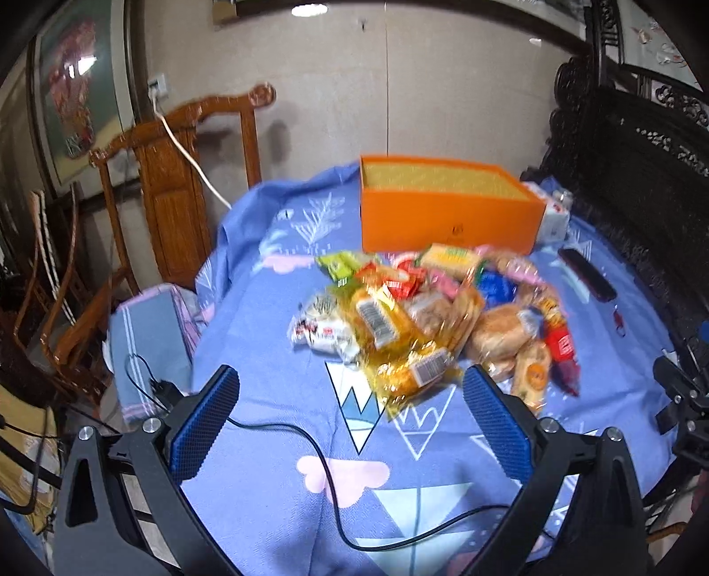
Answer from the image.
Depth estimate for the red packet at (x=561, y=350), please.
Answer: ~230 millimeters
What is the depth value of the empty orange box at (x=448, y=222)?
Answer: ~410 millimeters
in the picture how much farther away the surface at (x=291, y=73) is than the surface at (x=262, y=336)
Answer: ~174 millimeters
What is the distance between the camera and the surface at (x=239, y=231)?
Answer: ~550 millimeters
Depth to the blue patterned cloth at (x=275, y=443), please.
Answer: ~234 millimeters
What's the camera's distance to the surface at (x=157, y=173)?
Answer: ~549 millimeters
